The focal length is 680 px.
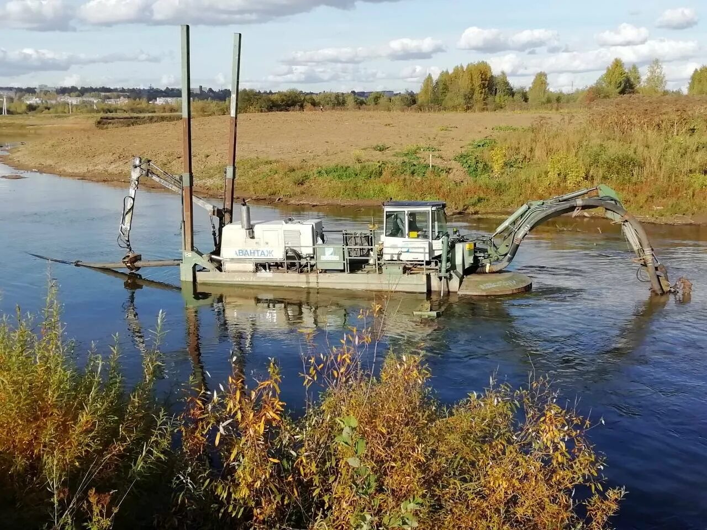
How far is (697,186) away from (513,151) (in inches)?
436

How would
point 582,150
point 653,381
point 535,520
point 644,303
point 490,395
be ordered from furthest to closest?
point 582,150 → point 644,303 → point 653,381 → point 490,395 → point 535,520

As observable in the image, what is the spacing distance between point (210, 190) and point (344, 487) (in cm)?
4025

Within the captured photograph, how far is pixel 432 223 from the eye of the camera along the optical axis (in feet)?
69.9

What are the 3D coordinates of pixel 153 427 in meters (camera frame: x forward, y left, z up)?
(8.77, 2.58, -2.10)

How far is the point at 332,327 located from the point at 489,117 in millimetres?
55307

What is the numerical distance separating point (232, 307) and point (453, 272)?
6.97 m

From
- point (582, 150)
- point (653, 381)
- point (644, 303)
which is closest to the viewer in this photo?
point (653, 381)

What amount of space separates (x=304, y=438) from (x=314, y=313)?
41.7 ft

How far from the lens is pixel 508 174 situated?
134 feet

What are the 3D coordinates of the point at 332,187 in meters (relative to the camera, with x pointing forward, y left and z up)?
(42.88, 1.31, 4.89)

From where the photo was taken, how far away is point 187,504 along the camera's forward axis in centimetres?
770

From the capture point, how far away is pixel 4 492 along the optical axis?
727cm

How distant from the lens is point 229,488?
24.0 feet

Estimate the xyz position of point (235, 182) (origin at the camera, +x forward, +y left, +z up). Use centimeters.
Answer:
(4728, 820, 574)

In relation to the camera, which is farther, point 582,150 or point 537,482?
point 582,150

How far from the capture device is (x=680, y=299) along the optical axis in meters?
20.9

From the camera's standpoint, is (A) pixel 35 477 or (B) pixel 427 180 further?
(B) pixel 427 180

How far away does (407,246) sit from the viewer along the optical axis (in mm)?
21422

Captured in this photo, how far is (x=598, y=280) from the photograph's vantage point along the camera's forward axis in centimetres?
2352

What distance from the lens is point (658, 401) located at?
13.8 meters

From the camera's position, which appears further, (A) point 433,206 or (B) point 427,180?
(B) point 427,180

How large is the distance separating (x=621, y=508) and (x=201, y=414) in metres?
6.35
